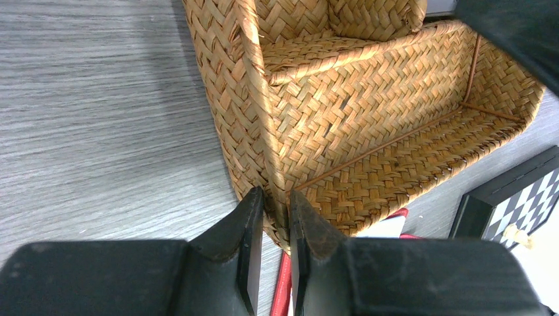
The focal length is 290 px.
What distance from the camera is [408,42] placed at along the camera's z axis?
0.417 ft

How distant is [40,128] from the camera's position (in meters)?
0.12

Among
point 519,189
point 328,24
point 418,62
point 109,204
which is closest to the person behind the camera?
point 109,204

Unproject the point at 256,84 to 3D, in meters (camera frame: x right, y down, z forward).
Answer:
(-0.008, -0.025, 0.097)

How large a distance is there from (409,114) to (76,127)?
236mm

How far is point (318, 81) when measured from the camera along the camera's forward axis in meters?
0.18

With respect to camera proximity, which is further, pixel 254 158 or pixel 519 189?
pixel 519 189

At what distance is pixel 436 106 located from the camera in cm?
26.1

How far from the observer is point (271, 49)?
140mm

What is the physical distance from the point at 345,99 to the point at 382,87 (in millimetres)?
37

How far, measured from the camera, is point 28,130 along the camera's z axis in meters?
0.12

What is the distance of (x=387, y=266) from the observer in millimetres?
32

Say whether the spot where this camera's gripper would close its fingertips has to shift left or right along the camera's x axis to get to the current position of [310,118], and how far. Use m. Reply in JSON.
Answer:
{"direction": "right", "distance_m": 0.024}

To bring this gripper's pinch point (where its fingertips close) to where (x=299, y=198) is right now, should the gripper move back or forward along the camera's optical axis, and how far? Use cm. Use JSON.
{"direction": "back", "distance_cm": 2.4}

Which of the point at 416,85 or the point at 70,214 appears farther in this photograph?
the point at 416,85

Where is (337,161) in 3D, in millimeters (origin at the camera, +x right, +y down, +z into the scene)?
(45, 2, 219)

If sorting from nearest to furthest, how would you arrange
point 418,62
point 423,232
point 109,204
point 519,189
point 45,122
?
point 45,122 → point 109,204 → point 418,62 → point 423,232 → point 519,189

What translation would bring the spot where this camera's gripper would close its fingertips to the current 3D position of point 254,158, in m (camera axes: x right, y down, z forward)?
(-0.008, -0.018, -0.021)

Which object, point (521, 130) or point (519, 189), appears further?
point (519, 189)

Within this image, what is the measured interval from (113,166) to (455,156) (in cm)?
22.9

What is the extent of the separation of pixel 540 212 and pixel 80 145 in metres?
0.69

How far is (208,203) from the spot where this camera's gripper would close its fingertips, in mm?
49

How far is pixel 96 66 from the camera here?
11.9 centimetres

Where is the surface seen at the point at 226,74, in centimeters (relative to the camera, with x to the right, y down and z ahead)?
(-2.1, -3.3, 11.2)

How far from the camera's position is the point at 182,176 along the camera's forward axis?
0.524 ft

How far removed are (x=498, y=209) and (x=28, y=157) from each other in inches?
18.84

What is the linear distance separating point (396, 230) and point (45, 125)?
310mm
